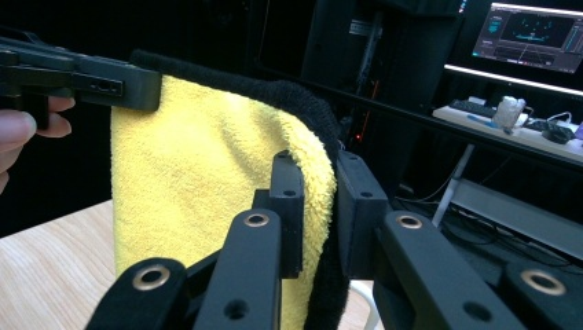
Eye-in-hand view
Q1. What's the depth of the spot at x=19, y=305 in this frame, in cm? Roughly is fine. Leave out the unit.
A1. 36

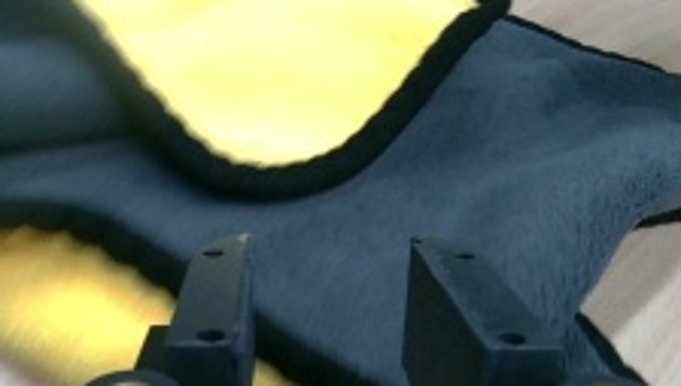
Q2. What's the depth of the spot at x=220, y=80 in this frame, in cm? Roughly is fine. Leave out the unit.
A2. 21

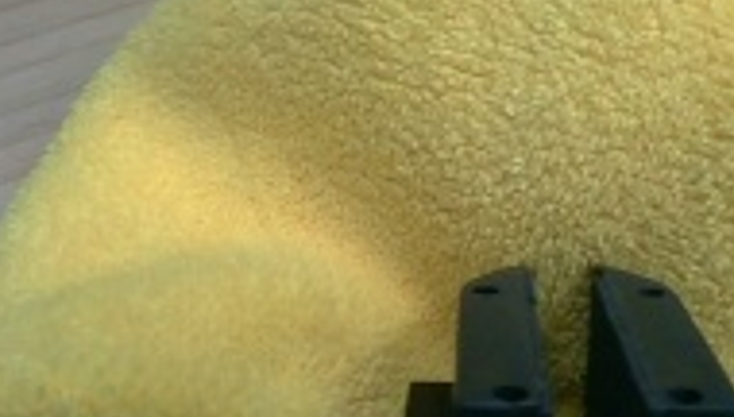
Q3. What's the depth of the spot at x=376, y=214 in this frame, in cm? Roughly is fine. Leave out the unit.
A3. 11

